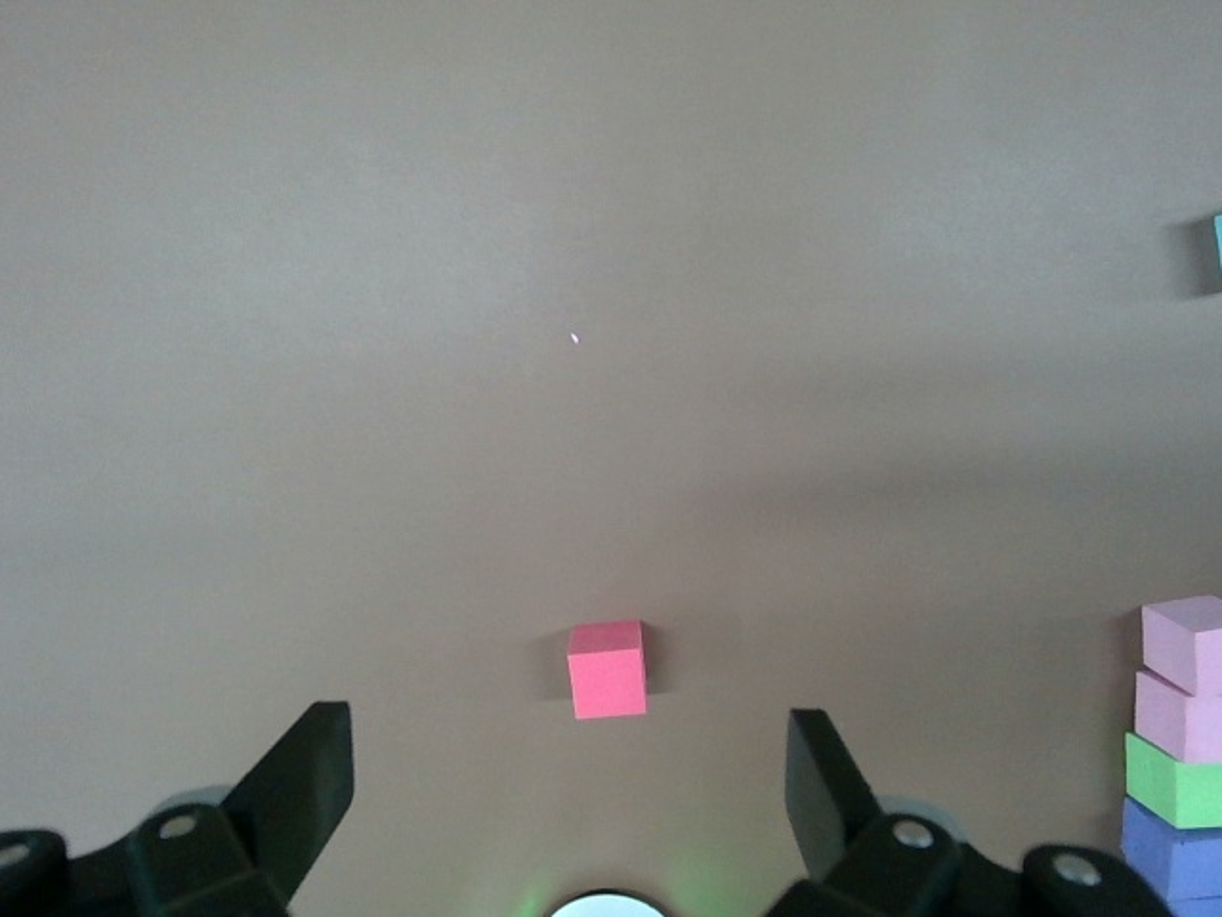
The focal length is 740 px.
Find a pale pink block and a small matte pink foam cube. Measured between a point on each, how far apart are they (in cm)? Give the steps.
Pale pink block: at (1180, 631), depth ≈ 61.6 cm
Small matte pink foam cube: at (604, 650), depth ≈ 61.5 cm
Gap in the image plane ≈ 48.5 cm
Depth gap = 61.6 - 61.5 = 0.1 cm
Distance = sqrt(gap in the image plane^2 + depth gap^2) = sqrt(48.5^2 + 0.1^2) = 48.5 cm
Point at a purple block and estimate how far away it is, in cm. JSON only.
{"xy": [1177, 860], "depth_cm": 64.7}
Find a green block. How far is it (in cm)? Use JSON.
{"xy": [1177, 791], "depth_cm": 63.2}
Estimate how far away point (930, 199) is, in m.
0.586
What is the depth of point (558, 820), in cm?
70.8
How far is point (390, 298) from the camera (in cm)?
60.5
